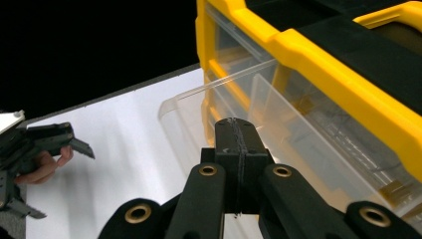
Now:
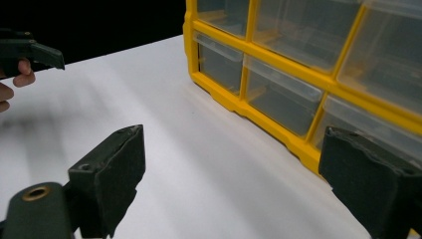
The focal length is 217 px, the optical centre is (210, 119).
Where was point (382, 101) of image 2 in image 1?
out of view
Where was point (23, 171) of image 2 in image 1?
[65, 231]
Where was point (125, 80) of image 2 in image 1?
[149, 130]
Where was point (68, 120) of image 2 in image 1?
[99, 178]
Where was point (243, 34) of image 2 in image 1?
hidden
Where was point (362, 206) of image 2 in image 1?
on the gripper
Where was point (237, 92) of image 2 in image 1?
hidden
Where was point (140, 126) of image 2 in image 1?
on the gripper
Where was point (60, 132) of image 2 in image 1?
[92, 191]
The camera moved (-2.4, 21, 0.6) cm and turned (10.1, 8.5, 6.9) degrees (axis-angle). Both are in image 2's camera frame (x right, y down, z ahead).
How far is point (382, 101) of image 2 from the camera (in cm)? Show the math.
Same point in image 1: out of view, so can't triangulate
Depth ~ 18.7 cm
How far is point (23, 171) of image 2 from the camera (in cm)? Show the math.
Same point in image 1: (65, 231)
Lens distortion: small
Corrected for the turn = (65, 231) rotated by (-10.1, -8.5, -6.9) degrees = (9, 329)
Parallax in y = 329 - 171 = 158 px
Pixels from centre = 329 - 119 = 210 px
Depth = (focal length * move down - pixels from centre * move ahead) / parallax = (217 * 21 - 210 * 0.6) / 158 = (4557 - 126) / 158 = 4431 / 158 = 28.0 cm
